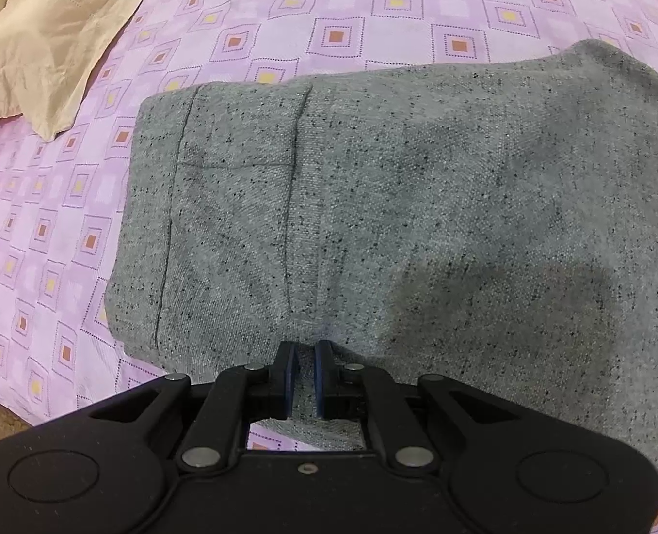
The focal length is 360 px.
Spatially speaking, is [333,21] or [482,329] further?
[333,21]

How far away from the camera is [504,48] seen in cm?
14.9

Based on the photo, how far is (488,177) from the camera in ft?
0.44

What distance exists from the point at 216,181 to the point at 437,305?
0.360ft

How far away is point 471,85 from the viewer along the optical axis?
0.489 ft

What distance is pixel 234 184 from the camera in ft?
0.51

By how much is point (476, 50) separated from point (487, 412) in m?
0.17

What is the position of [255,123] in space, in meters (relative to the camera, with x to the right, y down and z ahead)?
(-0.034, -0.067, 0.157)

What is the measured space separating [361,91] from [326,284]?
0.302 feet

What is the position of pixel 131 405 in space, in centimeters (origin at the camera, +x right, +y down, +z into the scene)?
(-5.0, 3.5, 7.8)

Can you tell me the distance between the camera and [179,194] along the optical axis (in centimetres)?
16.3

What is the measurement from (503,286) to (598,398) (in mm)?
65

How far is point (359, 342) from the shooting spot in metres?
0.13

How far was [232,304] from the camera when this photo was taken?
0.484 feet

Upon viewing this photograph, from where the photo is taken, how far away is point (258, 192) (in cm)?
15.4

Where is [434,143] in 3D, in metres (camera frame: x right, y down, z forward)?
(0.044, -0.051, 0.140)

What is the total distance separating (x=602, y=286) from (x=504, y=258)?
4.7 cm

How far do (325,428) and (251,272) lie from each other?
0.229 feet

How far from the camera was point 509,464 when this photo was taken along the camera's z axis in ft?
0.18
